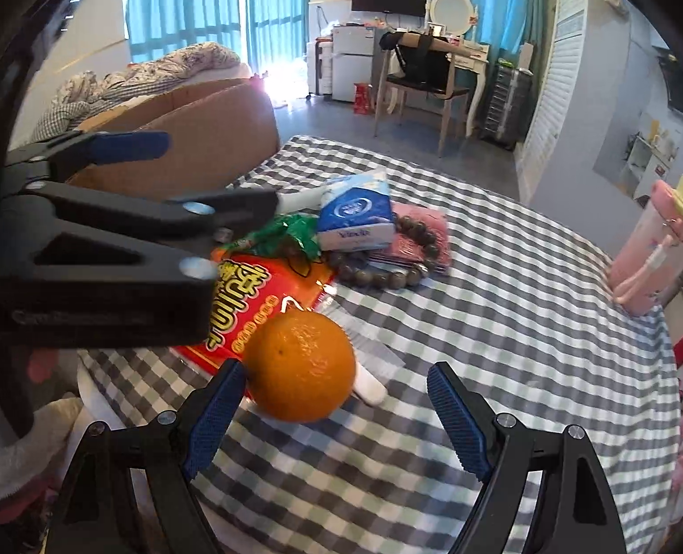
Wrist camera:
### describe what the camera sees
An open gripper with blue pads faces a checkered tablecloth holding an orange, a red snack packet, a small blue-and-white box and a string of dark beads, with a bedroom behind.

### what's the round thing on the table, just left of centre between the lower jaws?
an orange

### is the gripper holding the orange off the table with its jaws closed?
No, the jaws are open.

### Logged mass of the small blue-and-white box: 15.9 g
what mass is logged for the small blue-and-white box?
15.9 g

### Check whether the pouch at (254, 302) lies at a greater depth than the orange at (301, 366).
yes

